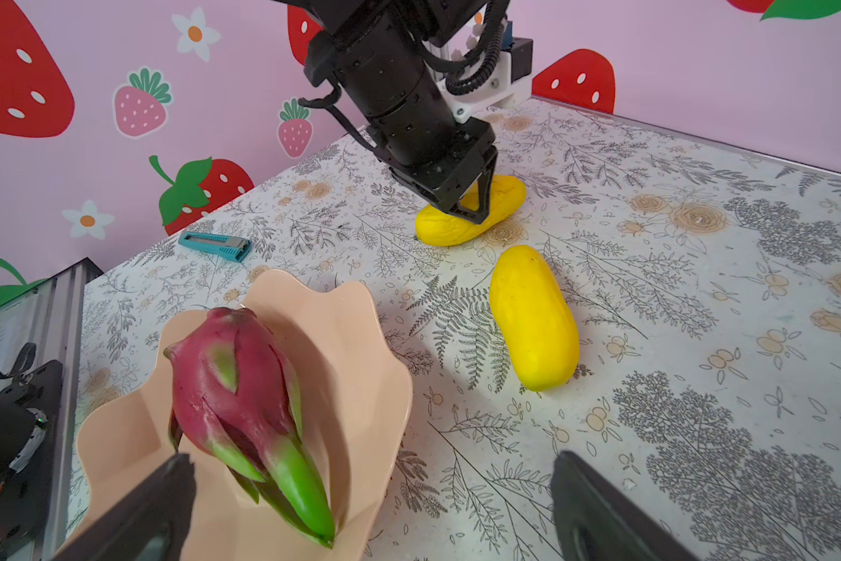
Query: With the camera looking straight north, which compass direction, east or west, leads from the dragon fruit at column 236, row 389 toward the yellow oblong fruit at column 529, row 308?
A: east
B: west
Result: A
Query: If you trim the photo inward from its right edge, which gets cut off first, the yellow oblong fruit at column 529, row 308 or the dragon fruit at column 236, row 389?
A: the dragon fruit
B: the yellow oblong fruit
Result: B
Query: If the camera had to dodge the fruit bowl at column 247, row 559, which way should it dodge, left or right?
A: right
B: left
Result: A
